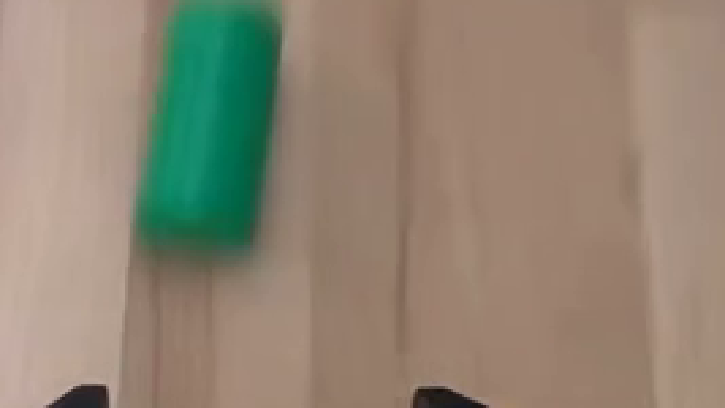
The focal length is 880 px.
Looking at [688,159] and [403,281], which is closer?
[403,281]

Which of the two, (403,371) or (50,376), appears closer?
(50,376)

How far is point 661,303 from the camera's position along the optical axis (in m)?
0.265

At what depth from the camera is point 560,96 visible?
278mm

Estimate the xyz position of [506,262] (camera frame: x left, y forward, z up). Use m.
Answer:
(-0.038, 0.254, -0.017)

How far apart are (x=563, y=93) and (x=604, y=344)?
74mm

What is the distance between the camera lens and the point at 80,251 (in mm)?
217

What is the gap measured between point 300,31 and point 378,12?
2.5cm

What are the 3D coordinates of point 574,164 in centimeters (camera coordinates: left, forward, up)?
(-5.8, 27.2, 1.0)

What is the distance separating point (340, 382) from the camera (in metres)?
0.228

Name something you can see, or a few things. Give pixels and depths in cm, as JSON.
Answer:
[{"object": "green cylinder", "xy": [210, 153], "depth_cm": 20.9}]

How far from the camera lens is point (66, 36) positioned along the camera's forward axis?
23.6cm

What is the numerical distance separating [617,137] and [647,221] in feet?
0.086

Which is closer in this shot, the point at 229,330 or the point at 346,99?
the point at 229,330

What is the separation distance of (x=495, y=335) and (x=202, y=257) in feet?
0.268

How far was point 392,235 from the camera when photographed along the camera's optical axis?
24.6cm

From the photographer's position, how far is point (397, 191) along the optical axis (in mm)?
251

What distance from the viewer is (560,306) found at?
0.255 m
